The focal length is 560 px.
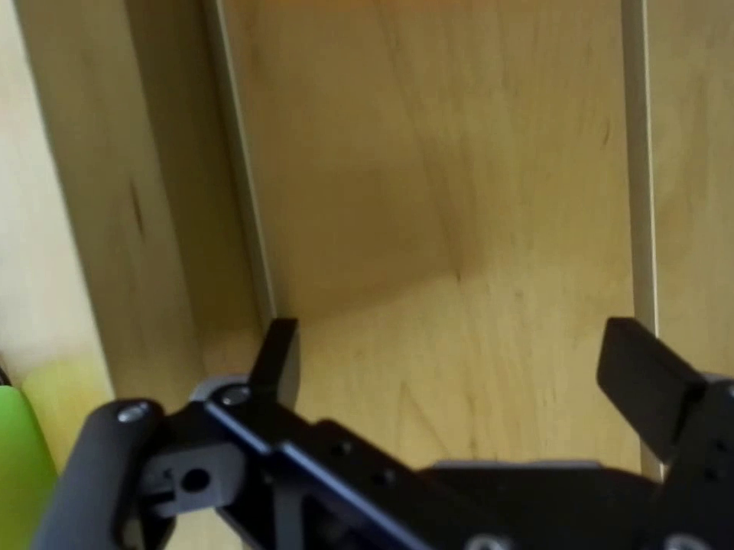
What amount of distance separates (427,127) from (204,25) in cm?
7.6

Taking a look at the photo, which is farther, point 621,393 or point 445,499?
point 621,393

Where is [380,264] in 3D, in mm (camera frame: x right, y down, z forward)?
(4, -3, 177)

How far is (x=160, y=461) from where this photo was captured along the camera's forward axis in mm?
98

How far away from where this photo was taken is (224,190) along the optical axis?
0.142 m

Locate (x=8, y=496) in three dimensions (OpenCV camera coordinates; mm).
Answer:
(-159, 98, 241)

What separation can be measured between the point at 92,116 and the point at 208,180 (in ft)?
0.100

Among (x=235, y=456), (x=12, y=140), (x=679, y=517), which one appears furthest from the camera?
(x=12, y=140)

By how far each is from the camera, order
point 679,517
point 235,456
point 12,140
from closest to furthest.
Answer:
point 679,517 → point 235,456 → point 12,140

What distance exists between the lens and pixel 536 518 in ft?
0.279

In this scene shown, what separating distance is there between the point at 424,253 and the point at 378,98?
52 mm

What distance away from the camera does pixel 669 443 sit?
0.132 m

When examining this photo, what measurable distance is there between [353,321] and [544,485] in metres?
0.091

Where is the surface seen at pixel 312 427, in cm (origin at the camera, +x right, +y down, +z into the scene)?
(-0.9, 2.6, 9.6)

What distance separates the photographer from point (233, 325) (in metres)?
0.146

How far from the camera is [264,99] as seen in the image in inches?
5.76

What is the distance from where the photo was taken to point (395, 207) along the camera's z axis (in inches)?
7.00

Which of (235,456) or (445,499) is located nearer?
(445,499)

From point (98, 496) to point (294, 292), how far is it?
0.084m

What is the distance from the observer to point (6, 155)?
0.152 m

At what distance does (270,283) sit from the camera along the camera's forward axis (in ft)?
0.503

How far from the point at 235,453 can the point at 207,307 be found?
0.140 ft

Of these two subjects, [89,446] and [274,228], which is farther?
[274,228]
